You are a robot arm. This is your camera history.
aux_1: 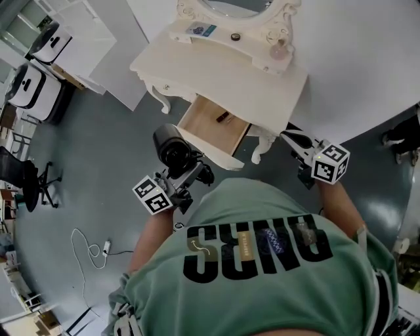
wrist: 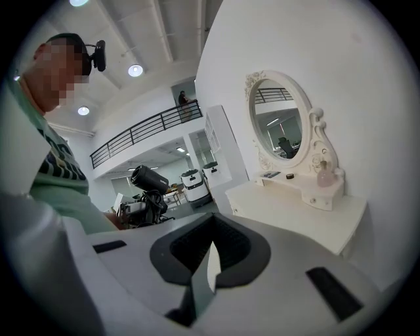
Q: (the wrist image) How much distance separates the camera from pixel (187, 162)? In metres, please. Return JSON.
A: {"value_m": 5.86}
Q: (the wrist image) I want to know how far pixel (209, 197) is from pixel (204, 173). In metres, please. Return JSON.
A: {"value_m": 0.78}
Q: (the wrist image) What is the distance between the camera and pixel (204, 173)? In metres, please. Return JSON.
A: {"value_m": 3.07}
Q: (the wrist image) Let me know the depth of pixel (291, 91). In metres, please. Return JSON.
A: {"value_m": 0.34}
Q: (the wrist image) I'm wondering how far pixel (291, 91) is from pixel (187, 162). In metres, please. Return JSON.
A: {"value_m": 5.84}
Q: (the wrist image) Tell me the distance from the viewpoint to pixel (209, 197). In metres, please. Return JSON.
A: {"value_m": 2.76}
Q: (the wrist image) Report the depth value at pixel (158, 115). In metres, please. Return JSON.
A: {"value_m": 3.35}
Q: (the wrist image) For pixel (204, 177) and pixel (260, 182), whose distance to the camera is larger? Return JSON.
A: {"value": "pixel (204, 177)"}
